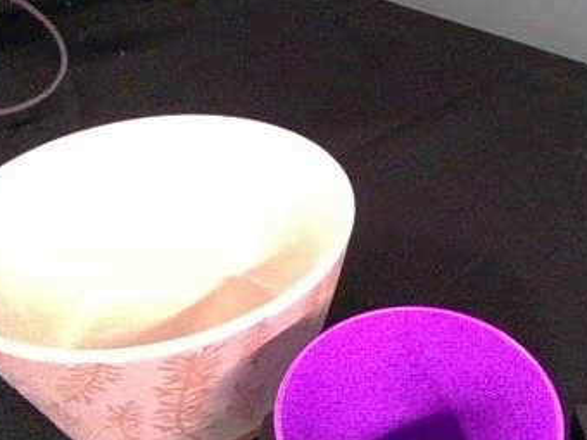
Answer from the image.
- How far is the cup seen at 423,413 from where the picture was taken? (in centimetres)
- 16.9 cm
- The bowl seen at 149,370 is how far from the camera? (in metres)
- 0.179 m
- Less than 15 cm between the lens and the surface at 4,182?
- no
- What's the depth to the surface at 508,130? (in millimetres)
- 415 mm
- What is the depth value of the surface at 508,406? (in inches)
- 6.1 in
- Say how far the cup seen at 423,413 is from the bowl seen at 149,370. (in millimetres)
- 70 mm
